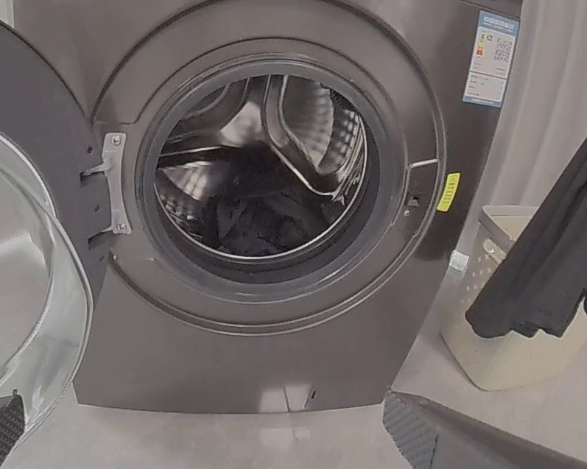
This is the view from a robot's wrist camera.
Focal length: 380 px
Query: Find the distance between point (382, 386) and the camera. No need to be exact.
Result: 72 centimetres.
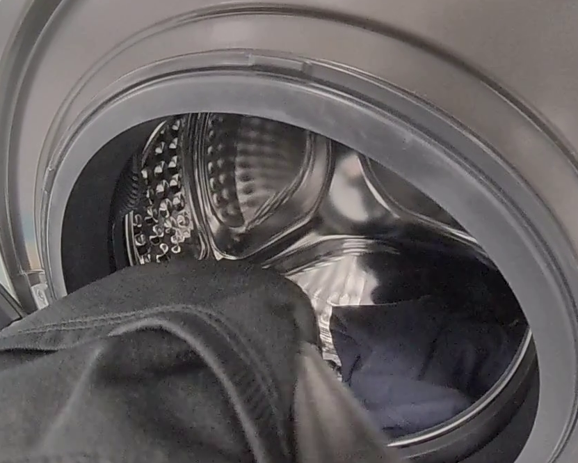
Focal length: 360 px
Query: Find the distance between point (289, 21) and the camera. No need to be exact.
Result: 11 centimetres.
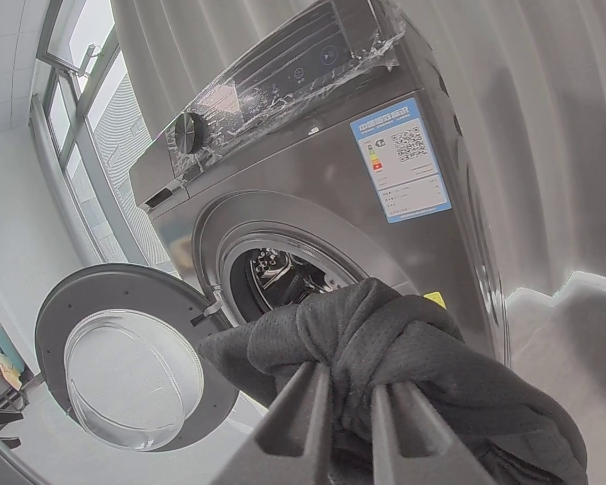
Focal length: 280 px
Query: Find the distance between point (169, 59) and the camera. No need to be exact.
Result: 99 centimetres.
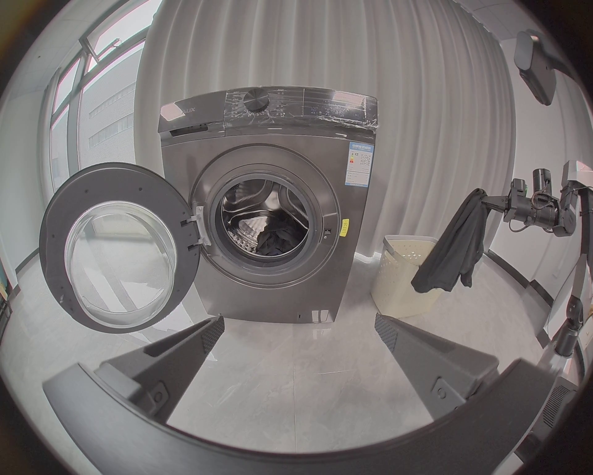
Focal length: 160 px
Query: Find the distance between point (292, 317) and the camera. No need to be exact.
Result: 63 centimetres.
